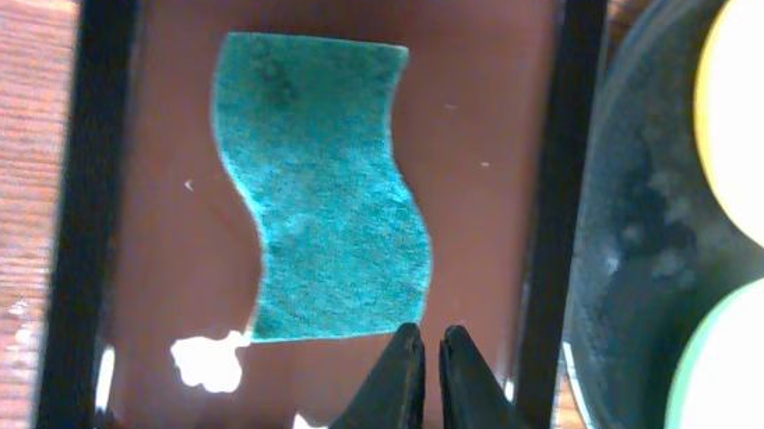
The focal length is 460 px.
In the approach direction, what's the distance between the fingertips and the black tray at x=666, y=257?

13.3 cm.

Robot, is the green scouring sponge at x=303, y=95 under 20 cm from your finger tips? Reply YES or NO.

YES.

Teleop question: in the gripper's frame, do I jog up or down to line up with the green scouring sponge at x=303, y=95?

Up.

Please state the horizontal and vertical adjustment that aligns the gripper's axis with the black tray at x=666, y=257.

Right 12.8 cm / down 7.0 cm.

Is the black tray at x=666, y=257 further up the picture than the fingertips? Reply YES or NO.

YES.

